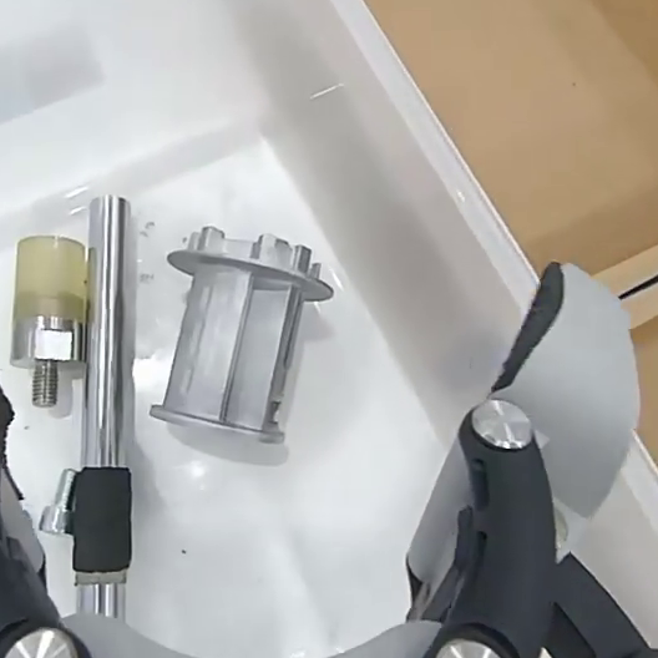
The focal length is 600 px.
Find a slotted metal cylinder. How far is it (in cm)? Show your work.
Position in the image: (238, 340)
Endpoints: (219, 426), (259, 236)
Size in pixels = sqrt((259 - 219)^2 + (426 - 236)^2) = 194 px
True size: about 6.5 cm
Distance = focal length * true size / size in pixels = 600 * 6.5 / 194 = 20.1 cm
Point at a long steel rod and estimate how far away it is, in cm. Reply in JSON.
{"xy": [104, 340], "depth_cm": 22.5}
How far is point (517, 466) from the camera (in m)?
0.082
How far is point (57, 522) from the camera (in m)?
0.211
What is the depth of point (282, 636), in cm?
20.4
